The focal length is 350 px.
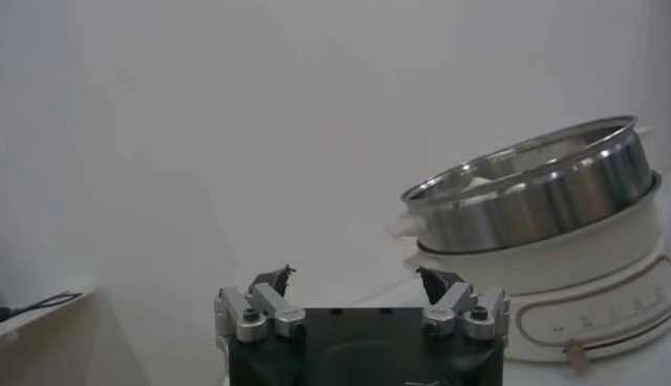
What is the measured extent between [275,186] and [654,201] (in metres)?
0.578

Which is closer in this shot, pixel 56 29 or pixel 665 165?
pixel 56 29

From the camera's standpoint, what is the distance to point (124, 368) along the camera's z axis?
700 mm

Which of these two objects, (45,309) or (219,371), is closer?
(45,309)

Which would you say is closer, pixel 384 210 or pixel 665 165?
pixel 384 210

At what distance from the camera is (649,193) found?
1.112 ft

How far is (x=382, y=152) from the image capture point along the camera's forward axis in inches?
29.17

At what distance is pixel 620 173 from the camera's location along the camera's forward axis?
0.329m

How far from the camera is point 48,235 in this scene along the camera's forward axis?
66.1 centimetres

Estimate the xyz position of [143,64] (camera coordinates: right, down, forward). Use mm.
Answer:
(-370, -257, 659)

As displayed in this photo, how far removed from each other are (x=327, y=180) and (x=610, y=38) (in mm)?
779

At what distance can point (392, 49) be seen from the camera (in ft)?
2.403

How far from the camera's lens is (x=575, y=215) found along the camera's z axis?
13.07 inches

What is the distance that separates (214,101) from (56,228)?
1.280 feet

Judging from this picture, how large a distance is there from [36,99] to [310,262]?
60.5 cm

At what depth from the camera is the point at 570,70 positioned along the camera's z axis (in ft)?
2.679

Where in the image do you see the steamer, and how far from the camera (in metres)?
(540, 210), 0.338 metres

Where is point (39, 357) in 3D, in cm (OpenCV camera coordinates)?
(-58.6, 31.3, 67.9)
